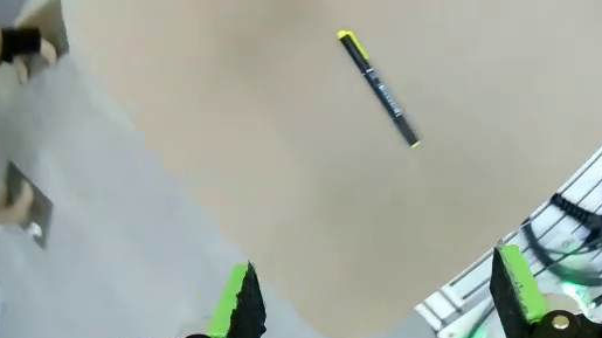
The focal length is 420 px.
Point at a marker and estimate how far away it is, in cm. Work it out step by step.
Pixel: (357, 52)
Edge pixels: (343, 31), (418, 145)
Size in the image = √((418 - 343)² + (145 - 31)²) = 136 px
Physical size ≈ 13.4 cm
Distance = focal length · physical size / size in the image = 420 · 13.4 / 136 = 41.4 cm
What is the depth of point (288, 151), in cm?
43.4
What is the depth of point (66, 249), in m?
1.55
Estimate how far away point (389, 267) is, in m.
0.43
